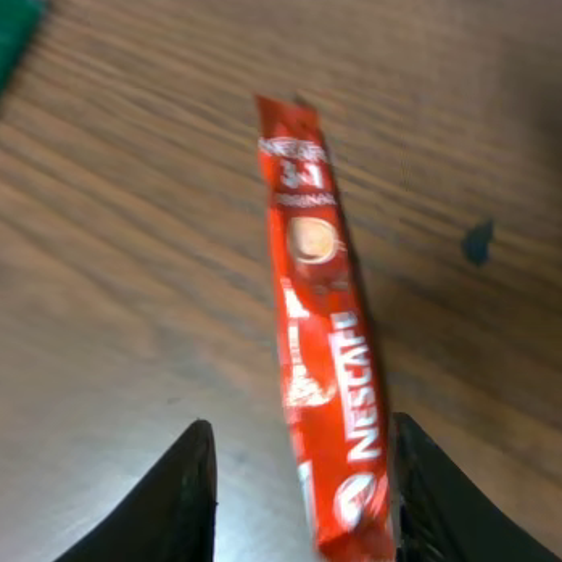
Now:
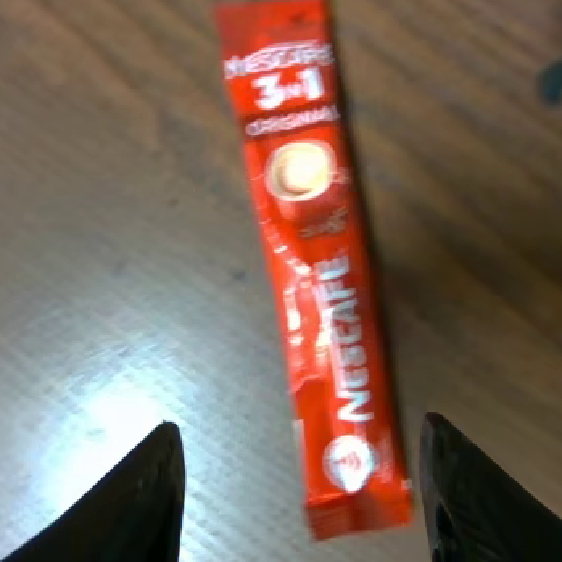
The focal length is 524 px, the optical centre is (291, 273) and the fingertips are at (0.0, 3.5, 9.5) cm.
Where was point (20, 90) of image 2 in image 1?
[30, 324]
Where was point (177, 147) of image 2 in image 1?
[171, 351]
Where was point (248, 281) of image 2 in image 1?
[250, 461]
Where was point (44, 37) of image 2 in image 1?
[48, 276]
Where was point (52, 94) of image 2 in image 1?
[57, 322]
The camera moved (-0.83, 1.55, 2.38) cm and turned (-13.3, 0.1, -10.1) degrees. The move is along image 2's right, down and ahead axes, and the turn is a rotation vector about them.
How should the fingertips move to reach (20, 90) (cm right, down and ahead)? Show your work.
Same point in image 1: (30, 324)
Lens distortion: small
Without the rotation = (30, 324) rotated by (13.3, -0.1, 10.1) degrees = (31, 155)
Parallax in y = 155 − 90 = 65 px
Pixels from centre = 155 − 273 = -118 px
Depth = (focal length × move down − pixels from centre × move ahead) / parallax = (524 × 1.55 − (-118) × 2.38) / 65 = (812.2 − (-280.84)) / 65 = 1093.04 / 65 = 16.8 cm
Right of the camera = (x − centre x) × depth / focal length = (20 − 291) × 16.8 / 524 = -8.7 cm
Down from the camera = (y − centre y) × depth / focal length = (90 − 273) × 16.8 / 524 = -5.9 cm
From the fingertips = (right, down, depth) − fingertips = (-8.7, -5.9, 16.8) − (0.0, 3.5, 9.5) = (-8.7, -9.4, 7.3) cm
Between the fingers? no
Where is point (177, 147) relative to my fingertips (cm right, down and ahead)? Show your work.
Same point in image 1: (171, 351)
Lens distortion: small
Without the rotation = (171, 351) rotated by (13.3, -0.1, 10.1) degrees = (169, 207)
Parallax in y = 207 − 147 = 60 px
Pixels from centre = 207 − 273 = -66 px
Depth = (focal length × move down − pixels from centre × move ahead) / parallax = (524 × 1.55 − (-66) × 2.38) / 60 = (812.2 − (-157.08)) / 60 = 969.28 / 60 = 16.2 cm
Right of the camera = (x − centre x) × depth / focal length = (177 − 291) × 16.2 / 524 = -3.5 cm
Down from the camera = (y − centre y) × depth / focal length = (147 − 273) × 16.2 / 524 = -3.9 cm
From the fingertips = (right, down, depth) − fingertips = (-3.5, -3.9, 16.2) − (0.0, 3.5, 9.5) = (-3.5, -7.4, 6.7) cm
Between the fingers? no
